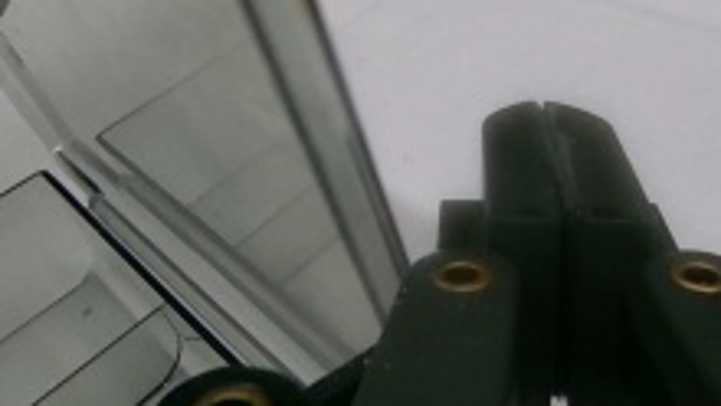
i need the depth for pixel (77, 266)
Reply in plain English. The distance from the camera to pixel (77, 266) is 26.8 cm.
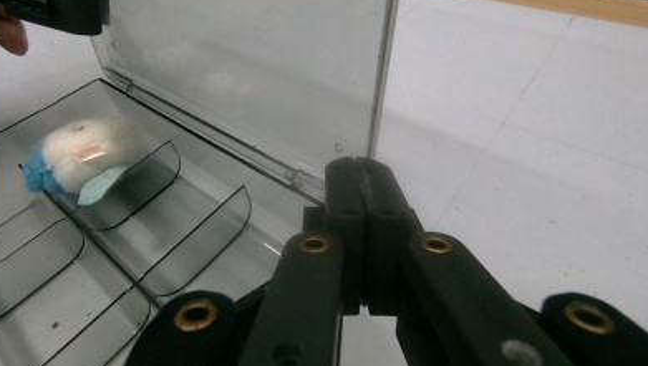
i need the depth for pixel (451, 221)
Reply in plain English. The distance from the camera to pixel (451, 221) is 17.3 cm.
